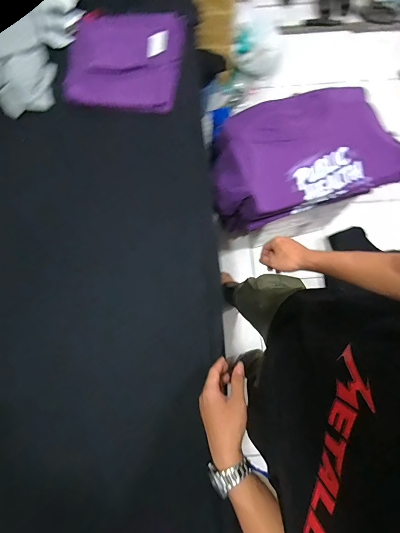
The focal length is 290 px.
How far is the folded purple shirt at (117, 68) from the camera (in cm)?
75.9
